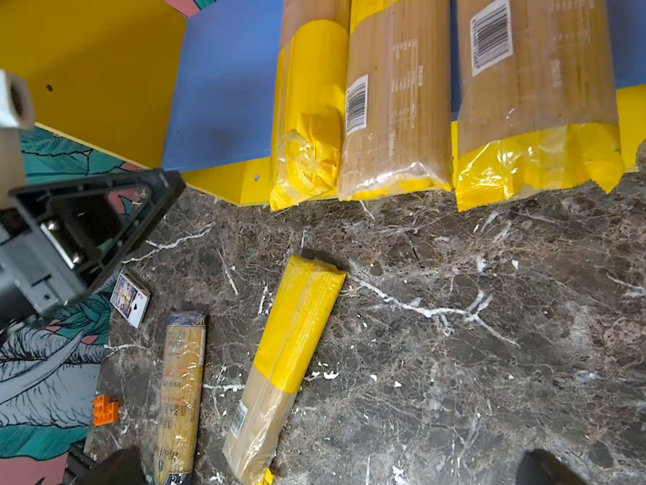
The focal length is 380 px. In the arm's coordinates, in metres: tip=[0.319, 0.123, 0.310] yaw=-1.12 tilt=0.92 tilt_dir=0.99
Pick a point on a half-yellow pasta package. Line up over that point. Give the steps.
Half-yellow pasta package: pixel (538, 116)
Spot straight below the gripper: (518, 400)
Error right in the picture ≈ 0.054 m
Error up in the picture ≈ 0.143 m
Picture right, in the arm's axes = (cos(yaw), sin(yaw)) = (cos(-1.12), sin(-1.12)) = (0.436, -0.900)
Picture up, in the arm's axes = (-sin(yaw), cos(yaw)) = (0.900, 0.436)
Move = error right × picture right + error up × picture up = 0.054 × (0.436, -0.900) + 0.143 × (0.900, 0.436) = (0.152, 0.014) m
Goal = tip + move = (0.319, 0.123) + (0.152, 0.014) = (0.471, 0.137) m
Length of the move = √(0.152² + 0.014²) = 0.153 m
Lined up to begin with (within 0.02 m)? 0.153 ≥ 0.02, so no
